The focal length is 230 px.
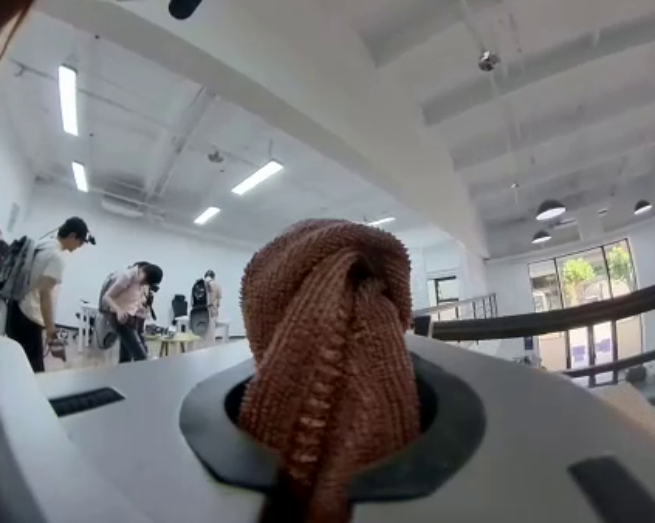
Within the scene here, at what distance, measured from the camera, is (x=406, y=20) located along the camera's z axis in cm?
154.7

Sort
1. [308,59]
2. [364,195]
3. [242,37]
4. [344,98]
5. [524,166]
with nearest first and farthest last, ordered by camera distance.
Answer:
1. [242,37]
2. [308,59]
3. [344,98]
4. [524,166]
5. [364,195]

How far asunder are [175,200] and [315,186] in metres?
3.921

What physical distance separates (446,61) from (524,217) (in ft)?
19.133

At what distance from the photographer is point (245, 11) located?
88.6 cm

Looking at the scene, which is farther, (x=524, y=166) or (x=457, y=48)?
(x=524, y=166)

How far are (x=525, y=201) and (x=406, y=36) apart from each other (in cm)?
563.7

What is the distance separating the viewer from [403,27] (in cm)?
162.5

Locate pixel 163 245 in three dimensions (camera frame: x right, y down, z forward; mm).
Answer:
(-4626, -290, 5929)

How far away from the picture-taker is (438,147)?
138.70 inches

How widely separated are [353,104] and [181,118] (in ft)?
9.231

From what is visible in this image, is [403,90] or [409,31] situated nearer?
[409,31]

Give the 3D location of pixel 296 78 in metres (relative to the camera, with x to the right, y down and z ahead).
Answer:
(-0.210, -1.142, 1.187)

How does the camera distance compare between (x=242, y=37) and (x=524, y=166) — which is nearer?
(x=242, y=37)

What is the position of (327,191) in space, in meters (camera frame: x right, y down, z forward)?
(-0.004, -1.643, 5.320)

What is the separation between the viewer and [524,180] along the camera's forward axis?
405.8 centimetres

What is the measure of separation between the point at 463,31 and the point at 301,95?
2248 mm

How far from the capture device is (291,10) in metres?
1.163

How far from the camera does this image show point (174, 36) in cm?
64.9

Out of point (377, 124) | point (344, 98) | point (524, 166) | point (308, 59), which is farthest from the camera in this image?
point (524, 166)

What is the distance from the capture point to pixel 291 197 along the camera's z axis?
562.0cm

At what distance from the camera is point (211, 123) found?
307.3 cm

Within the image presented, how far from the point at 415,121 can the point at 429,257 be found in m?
4.183
